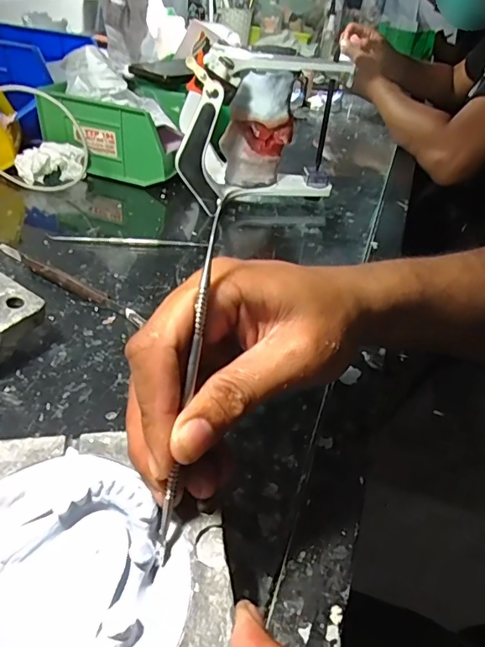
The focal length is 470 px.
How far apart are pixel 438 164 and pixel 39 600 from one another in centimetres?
74.5

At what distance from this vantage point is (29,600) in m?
0.172

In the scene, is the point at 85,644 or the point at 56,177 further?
the point at 56,177

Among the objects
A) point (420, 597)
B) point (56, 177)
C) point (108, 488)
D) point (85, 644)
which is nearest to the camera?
point (85, 644)

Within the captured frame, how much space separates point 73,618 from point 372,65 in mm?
939

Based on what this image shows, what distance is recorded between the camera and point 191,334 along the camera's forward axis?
18.4cm

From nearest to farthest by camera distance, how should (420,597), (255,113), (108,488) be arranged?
(108,488)
(255,113)
(420,597)

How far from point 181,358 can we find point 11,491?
3.74 inches

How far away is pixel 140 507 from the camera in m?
0.188

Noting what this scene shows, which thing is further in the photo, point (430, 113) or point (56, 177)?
point (430, 113)

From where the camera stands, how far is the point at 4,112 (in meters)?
0.581

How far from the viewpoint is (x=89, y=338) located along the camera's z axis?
344 mm

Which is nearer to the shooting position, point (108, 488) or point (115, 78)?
point (108, 488)

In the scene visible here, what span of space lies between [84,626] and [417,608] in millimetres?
1167

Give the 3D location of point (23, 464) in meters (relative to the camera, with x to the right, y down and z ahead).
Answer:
(-0.096, 0.061, 0.206)

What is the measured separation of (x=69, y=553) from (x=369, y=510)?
1095 millimetres

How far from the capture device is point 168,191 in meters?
0.562

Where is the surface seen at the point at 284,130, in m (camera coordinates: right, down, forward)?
(0.045, -0.205, 0.503)

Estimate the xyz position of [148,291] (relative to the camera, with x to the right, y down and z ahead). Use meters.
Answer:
(-0.079, -0.026, 0.398)

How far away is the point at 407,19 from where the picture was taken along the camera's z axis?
1.692m

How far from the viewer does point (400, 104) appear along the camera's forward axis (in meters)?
0.806

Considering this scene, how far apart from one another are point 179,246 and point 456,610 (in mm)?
1086

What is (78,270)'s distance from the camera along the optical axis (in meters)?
0.413
